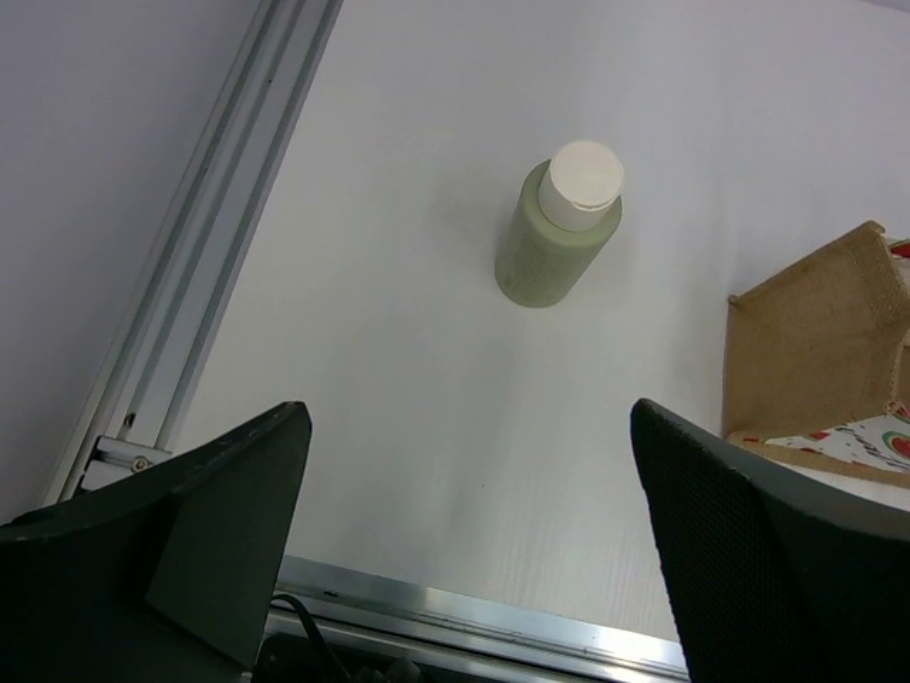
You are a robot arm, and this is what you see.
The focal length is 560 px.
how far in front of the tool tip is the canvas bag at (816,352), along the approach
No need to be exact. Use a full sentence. The forward offset of the canvas bag from the gripper's fingertips along the gripper's axis is 162 mm.
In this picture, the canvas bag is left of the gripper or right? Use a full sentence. Measured against the claw, the canvas bag lies right.
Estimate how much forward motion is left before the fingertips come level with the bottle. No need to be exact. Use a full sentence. The gripper's remaining advance to be level with the bottle is 202 mm.
